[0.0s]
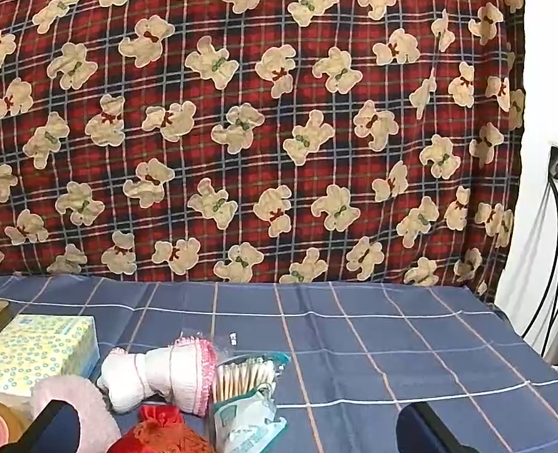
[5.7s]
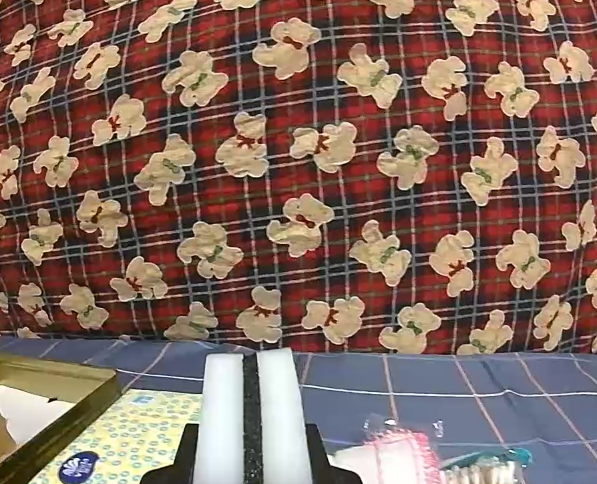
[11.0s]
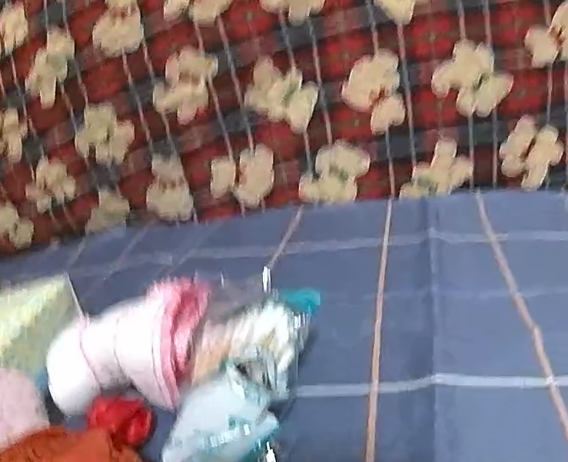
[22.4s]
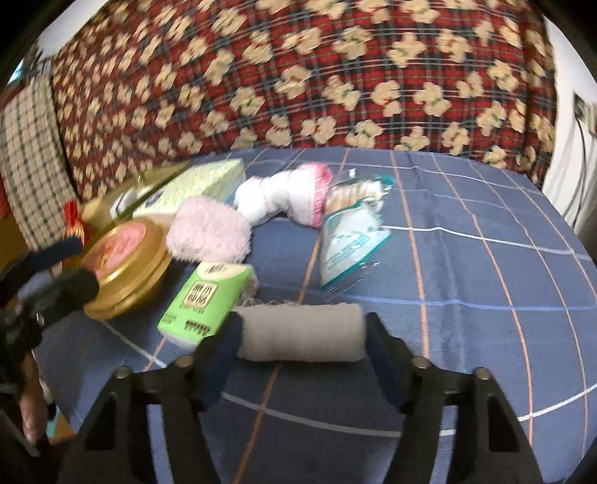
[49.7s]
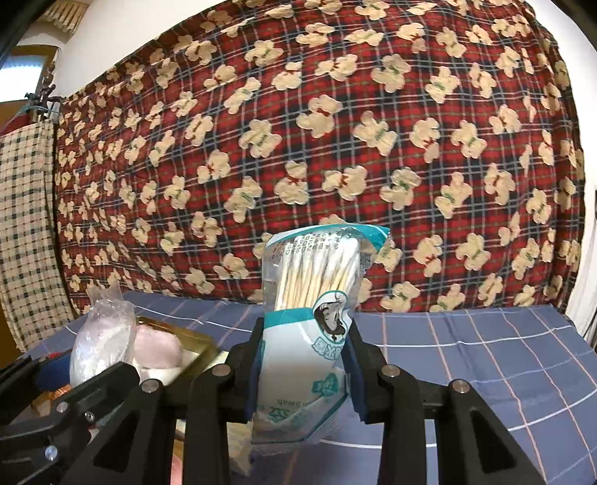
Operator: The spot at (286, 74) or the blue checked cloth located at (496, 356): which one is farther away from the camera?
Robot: The spot at (286, 74)
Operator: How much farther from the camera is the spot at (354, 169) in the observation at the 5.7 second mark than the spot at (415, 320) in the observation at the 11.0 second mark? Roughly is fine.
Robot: 19 cm
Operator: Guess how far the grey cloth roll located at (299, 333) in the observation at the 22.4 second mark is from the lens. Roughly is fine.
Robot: ~11 cm
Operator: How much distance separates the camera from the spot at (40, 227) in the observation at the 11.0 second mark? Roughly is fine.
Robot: ~57 cm
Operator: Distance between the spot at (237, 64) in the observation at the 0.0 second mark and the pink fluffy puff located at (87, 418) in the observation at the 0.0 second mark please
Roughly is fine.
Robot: ~47 cm
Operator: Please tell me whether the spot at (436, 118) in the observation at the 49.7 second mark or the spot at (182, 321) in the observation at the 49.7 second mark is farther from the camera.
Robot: The spot at (182, 321) in the observation at the 49.7 second mark
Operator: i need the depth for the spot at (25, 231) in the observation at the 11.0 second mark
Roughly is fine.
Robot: ~58 cm
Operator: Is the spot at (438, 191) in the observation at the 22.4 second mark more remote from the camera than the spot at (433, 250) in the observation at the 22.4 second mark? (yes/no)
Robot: Yes
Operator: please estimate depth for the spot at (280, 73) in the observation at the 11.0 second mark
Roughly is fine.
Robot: ~46 cm
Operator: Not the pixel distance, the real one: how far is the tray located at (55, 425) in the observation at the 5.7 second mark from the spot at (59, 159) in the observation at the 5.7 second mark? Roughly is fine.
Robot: ~37 cm
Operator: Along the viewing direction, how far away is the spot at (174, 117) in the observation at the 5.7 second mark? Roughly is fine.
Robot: ~45 cm
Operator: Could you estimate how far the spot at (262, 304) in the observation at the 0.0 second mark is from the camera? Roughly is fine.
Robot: ~52 cm
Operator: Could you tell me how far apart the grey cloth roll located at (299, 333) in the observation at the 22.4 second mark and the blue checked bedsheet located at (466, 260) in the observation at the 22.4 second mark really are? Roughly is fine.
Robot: ~16 cm
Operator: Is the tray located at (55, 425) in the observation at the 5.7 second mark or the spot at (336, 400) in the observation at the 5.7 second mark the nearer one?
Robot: The tray located at (55, 425) in the observation at the 5.7 second mark
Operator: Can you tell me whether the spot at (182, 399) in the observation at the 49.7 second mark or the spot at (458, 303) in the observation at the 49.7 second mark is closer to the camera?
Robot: The spot at (182, 399) in the observation at the 49.7 second mark
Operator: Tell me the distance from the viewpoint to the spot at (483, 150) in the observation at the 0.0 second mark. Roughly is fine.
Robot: ~58 cm
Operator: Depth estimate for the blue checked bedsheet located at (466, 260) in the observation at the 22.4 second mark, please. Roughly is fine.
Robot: ~17 cm
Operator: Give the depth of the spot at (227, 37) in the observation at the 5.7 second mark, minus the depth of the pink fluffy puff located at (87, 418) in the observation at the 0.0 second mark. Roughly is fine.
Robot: 22 cm
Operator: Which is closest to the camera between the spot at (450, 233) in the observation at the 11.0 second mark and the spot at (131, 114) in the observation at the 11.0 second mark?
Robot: The spot at (450, 233) in the observation at the 11.0 second mark
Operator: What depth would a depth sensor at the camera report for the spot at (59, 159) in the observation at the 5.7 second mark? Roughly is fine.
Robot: ~46 cm
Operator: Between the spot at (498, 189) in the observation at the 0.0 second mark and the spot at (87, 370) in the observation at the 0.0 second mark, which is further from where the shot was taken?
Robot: The spot at (498, 189) in the observation at the 0.0 second mark
